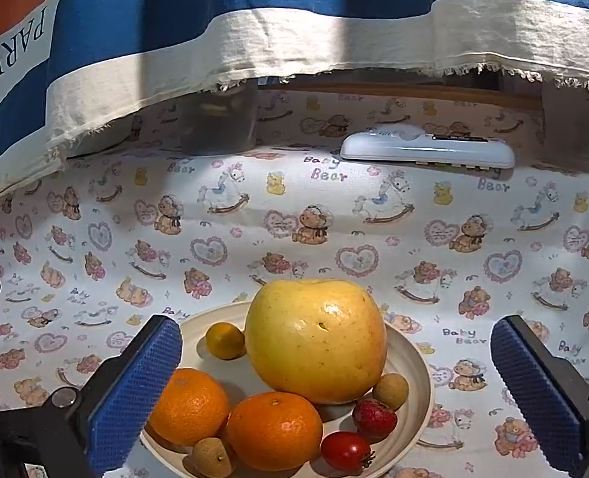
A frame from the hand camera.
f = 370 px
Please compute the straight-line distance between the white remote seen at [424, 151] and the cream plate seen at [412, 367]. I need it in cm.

approx. 15.9 centimetres

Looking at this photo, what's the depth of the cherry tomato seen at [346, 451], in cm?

approx. 16.8 centimetres

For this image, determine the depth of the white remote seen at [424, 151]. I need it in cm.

approx. 26.2 centimetres

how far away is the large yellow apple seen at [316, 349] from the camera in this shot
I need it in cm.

approx. 19.0 centimetres

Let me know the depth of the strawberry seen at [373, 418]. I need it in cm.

approx. 18.8 centimetres

